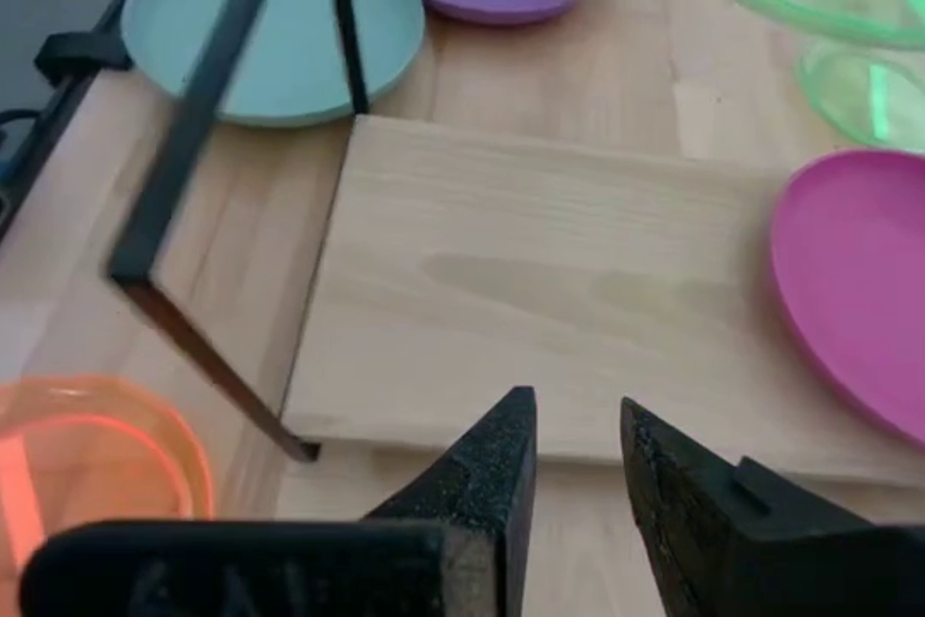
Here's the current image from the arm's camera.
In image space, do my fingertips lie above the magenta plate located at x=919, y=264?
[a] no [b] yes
a
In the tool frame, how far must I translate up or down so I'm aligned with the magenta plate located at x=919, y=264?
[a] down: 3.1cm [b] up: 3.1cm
a
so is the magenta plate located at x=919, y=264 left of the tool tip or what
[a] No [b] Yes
a
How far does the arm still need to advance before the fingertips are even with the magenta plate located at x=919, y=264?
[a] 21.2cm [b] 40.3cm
a
